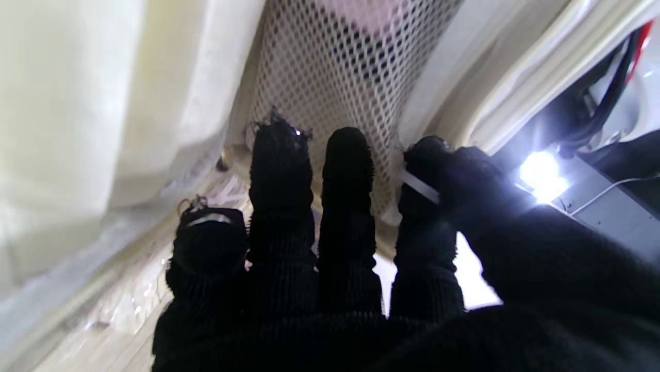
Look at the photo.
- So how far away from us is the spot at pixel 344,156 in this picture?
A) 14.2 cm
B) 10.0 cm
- B
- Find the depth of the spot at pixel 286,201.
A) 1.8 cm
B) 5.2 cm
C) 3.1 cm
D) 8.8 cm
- D
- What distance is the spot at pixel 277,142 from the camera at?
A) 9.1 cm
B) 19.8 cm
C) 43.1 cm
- A
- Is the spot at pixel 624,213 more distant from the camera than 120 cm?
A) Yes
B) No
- A
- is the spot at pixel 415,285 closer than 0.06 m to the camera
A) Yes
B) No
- B
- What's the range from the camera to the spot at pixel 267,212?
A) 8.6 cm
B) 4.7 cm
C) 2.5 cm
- A
